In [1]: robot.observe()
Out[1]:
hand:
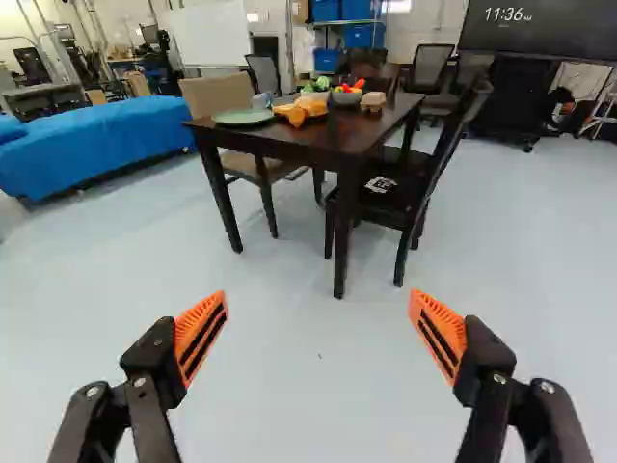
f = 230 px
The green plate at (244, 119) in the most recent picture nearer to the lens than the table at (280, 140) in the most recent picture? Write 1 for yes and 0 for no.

0

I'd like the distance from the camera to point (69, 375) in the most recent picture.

34.7 in

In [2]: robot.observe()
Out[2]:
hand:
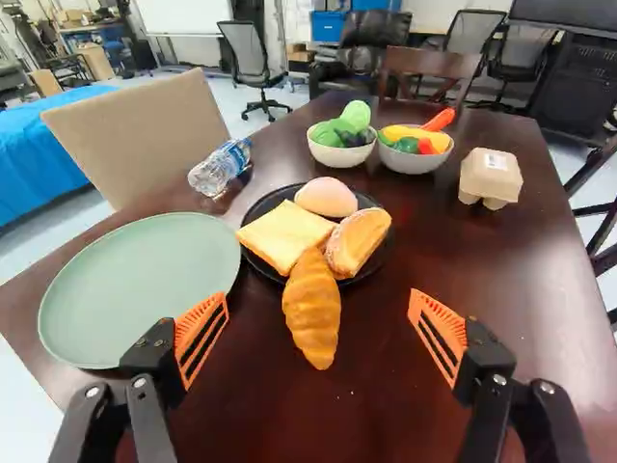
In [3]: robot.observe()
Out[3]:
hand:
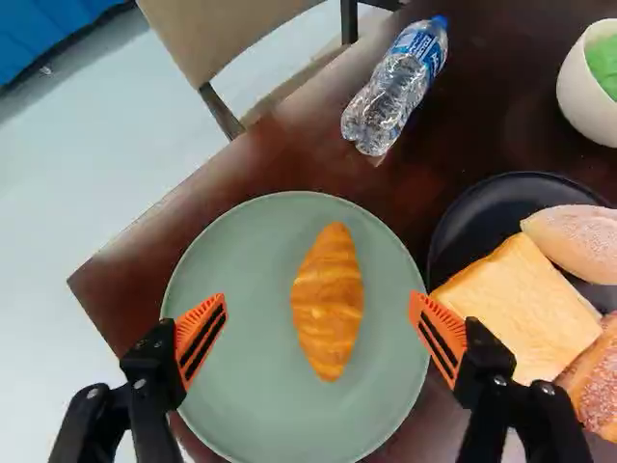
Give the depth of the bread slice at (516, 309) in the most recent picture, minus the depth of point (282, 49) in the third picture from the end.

-153.4 in

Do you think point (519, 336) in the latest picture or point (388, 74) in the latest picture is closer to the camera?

Point (519, 336) in the latest picture

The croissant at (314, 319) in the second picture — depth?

9.6 in

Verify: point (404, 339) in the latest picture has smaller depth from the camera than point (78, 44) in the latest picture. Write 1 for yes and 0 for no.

1

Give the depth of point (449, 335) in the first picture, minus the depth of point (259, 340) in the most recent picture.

-4.0 in

